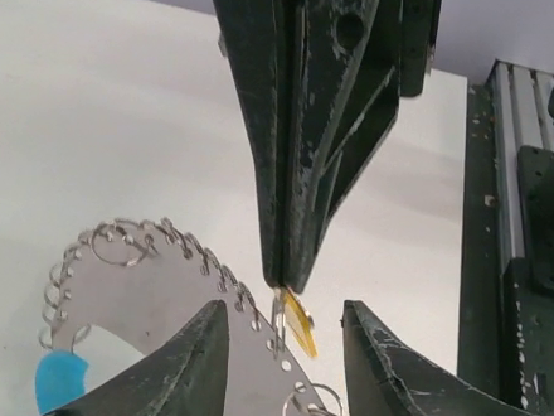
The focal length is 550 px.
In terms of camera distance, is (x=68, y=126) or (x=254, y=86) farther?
(x=68, y=126)

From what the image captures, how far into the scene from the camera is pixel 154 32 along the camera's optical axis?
2.135ft

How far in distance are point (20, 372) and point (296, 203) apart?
222 mm

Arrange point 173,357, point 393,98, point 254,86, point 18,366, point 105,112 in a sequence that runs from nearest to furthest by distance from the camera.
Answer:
point 173,357
point 254,86
point 393,98
point 18,366
point 105,112

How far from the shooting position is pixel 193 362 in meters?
0.098

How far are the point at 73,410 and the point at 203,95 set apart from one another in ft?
1.634

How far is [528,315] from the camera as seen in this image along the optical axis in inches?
14.54

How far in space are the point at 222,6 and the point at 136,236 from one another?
0.348ft

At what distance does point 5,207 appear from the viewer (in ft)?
1.307

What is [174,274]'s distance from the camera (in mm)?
217

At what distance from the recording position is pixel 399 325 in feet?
1.169

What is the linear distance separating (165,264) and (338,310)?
0.563ft

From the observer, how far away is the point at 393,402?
79 millimetres

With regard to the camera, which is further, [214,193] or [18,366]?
[214,193]

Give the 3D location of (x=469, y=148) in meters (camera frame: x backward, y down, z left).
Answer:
(-0.557, -0.061, -0.197)

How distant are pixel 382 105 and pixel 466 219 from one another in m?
0.300

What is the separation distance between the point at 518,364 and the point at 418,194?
175 mm

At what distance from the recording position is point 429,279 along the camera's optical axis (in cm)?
39.3

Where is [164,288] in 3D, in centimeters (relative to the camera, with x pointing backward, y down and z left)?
(-21.9, 3.3, 4.5)

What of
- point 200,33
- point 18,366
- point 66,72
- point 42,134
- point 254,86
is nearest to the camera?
point 254,86

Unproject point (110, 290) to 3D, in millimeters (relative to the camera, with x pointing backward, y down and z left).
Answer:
(-229, 35, 70)

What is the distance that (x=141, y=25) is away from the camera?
662 millimetres

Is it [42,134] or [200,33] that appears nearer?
[42,134]
